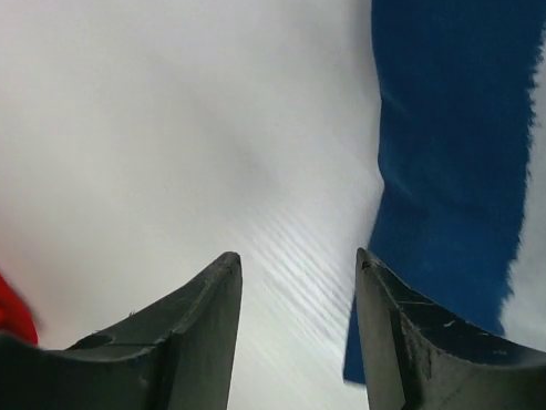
Where along the depth axis is the spot at (533, 65), counting from the camera, in m?
Answer:
0.167 m
Please report the distance between the lens and the spot at (461, 152). Give it in m.
Answer:
0.185 m
Camera-to-spot at (83, 19) range, in m?
Answer:
0.226 m
Measure how far the spot at (461, 152) and the spot at (116, 31) are from each other. Give it in m.
Answer:
0.179 m
Find the depth of the spot at (144, 95). Give it in m.
Answer:
0.230 m
